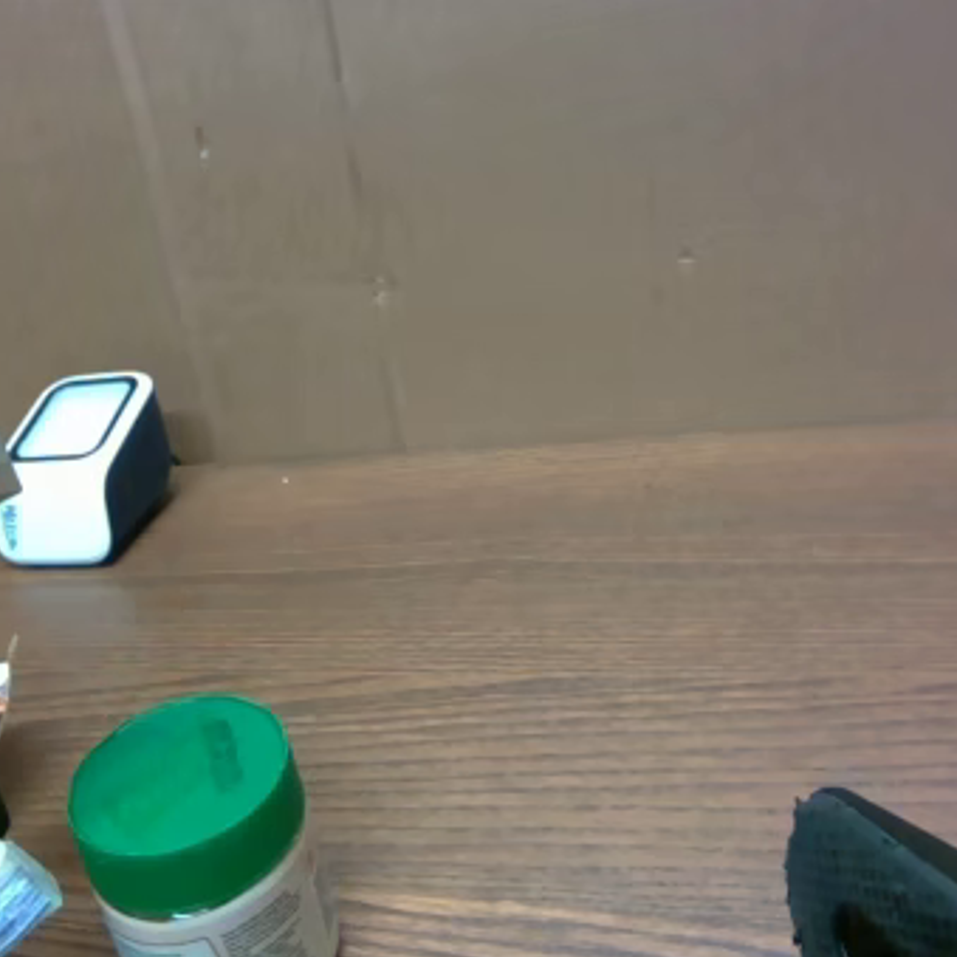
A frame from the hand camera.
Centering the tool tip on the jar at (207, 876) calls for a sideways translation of 39 mm to the left.
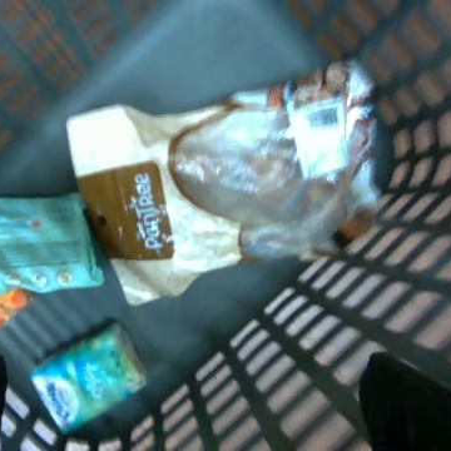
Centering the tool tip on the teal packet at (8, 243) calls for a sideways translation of 122 mm to the left.
